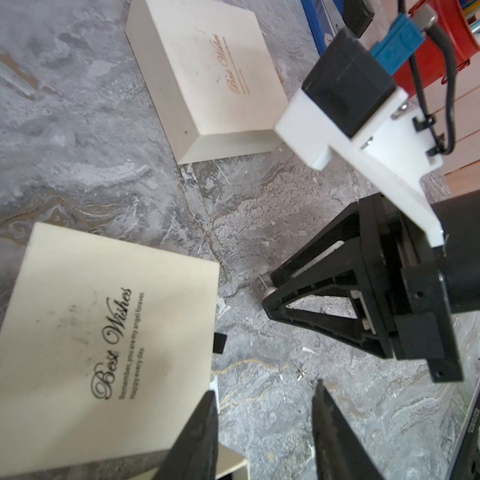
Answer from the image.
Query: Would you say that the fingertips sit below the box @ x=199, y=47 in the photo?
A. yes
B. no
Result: A
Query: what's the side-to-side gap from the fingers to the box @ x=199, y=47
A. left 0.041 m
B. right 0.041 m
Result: A
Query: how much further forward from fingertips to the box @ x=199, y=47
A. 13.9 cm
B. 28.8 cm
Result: A
